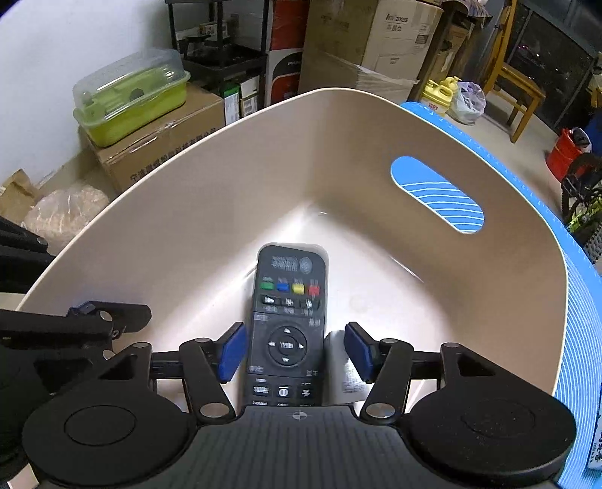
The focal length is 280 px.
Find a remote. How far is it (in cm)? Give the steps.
Location: (287, 320)
Edge pixels: (249, 323), (324, 329)
Apparent size = sqrt((324 - 249)^2 + (329 - 323)^2) = 75 px
True size ≈ 5.1 cm
Distance = focal length * true size / apparent size = 280 * 5.1 / 75 = 19.0 cm
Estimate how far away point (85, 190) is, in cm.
60.4
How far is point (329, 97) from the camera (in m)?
0.16
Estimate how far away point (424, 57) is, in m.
0.77
